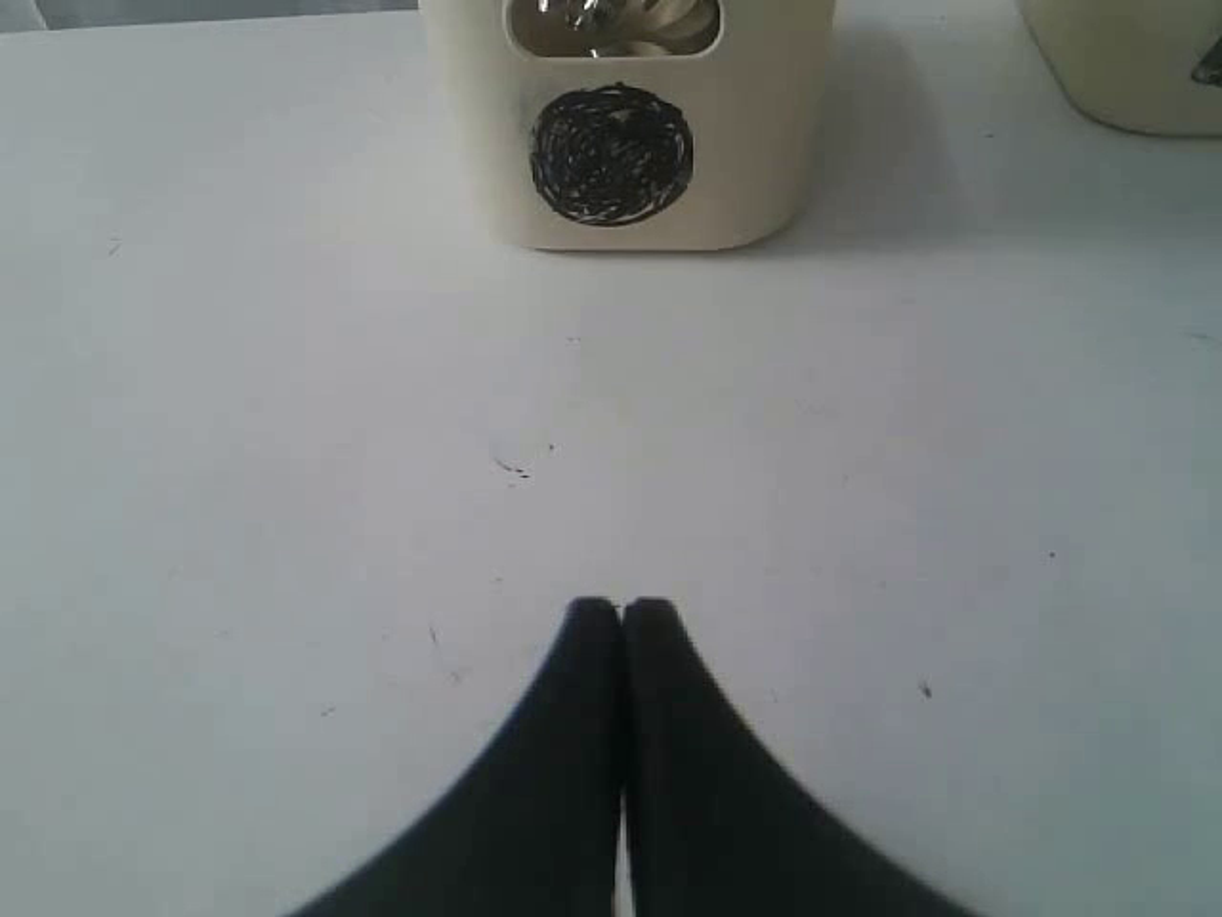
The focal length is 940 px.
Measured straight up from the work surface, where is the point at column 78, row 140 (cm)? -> about 0.0 cm
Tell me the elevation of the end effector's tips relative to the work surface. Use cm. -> about 13.2 cm
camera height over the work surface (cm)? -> about 23.7 cm
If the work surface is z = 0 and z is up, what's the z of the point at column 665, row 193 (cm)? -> about 3.6 cm
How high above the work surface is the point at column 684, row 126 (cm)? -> about 6.8 cm
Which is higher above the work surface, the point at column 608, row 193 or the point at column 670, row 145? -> the point at column 670, row 145
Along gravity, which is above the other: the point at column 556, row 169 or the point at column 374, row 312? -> the point at column 556, row 169
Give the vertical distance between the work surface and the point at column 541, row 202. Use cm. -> about 3.2 cm
